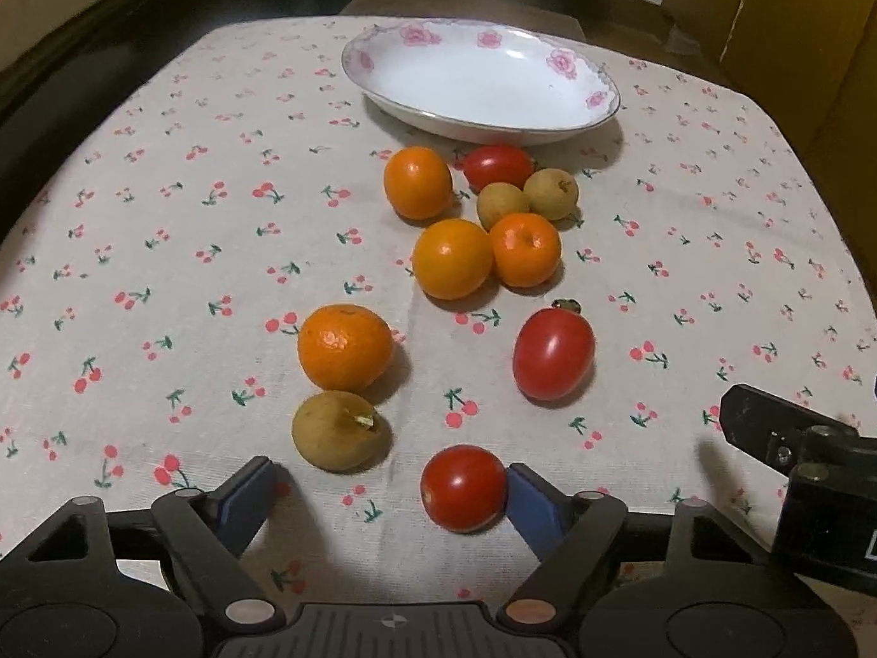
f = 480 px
Question: Exchanging the oval tomato at (552,354) with the brown longan, does the oval tomato at (552,354) travel toward the image's right or left side?
Answer: left

Question: Scanning the photo from top to bottom, do you reach the small round tomato at (462,487) before the oval tomato at (552,354)?
Answer: no

